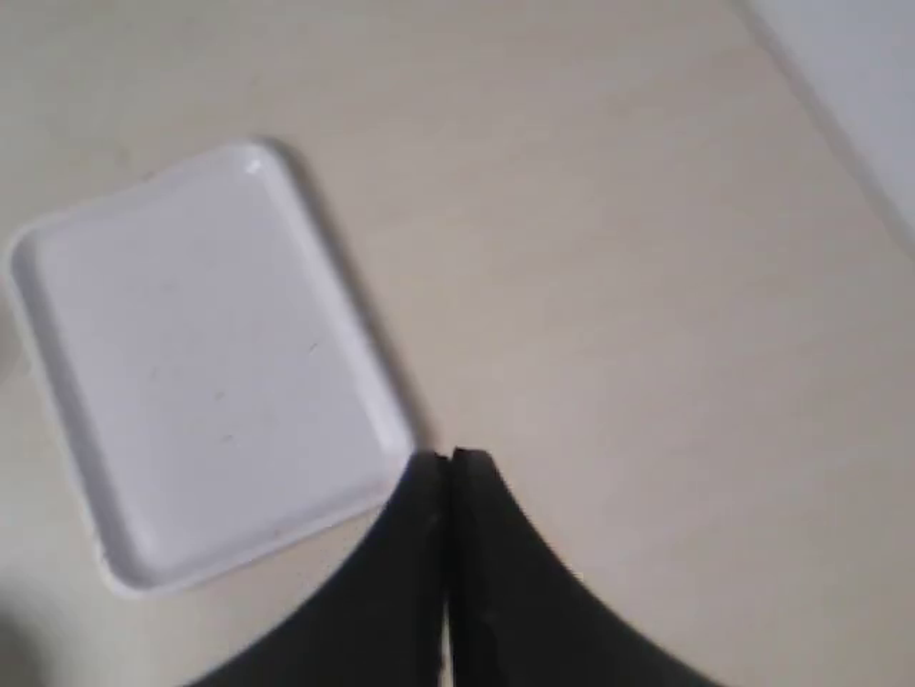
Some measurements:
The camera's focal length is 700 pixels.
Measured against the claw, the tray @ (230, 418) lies left.
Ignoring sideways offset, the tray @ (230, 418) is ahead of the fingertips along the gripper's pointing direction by twenty-nine centimetres.
